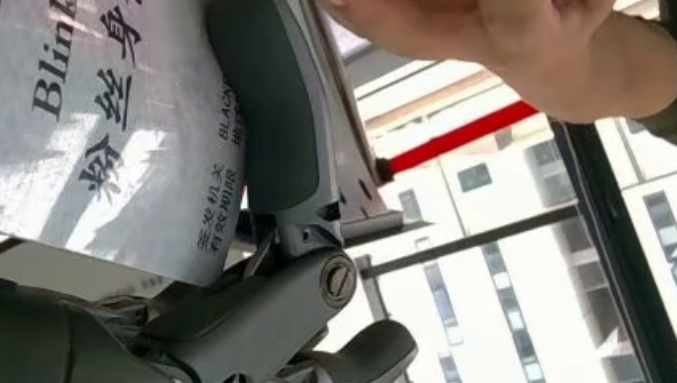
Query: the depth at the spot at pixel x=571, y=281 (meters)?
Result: about 3.634 m
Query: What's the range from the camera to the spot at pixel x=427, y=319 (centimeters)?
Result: about 405.4 cm
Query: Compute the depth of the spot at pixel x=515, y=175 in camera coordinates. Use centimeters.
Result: about 378.5 cm
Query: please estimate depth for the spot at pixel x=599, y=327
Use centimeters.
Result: about 356.9 cm
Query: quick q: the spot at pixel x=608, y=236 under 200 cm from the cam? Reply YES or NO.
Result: NO
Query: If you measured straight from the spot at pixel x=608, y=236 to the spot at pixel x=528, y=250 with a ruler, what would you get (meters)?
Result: about 0.444 m
